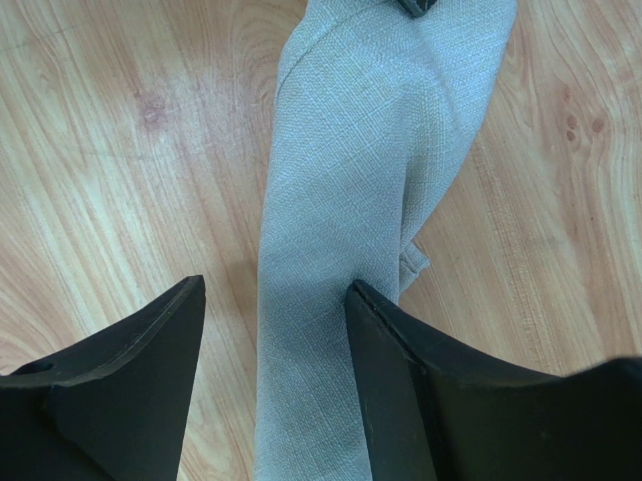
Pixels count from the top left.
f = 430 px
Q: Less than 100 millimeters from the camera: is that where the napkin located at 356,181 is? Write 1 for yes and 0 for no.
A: 0
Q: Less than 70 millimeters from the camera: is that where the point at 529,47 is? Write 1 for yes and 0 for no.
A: 0
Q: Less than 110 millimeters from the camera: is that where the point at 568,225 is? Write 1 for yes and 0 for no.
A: 0
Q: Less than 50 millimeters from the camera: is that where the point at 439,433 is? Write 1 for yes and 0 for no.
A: 0
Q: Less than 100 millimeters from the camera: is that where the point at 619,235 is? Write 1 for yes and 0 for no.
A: 0
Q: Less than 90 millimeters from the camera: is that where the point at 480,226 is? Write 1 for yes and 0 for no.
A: 0
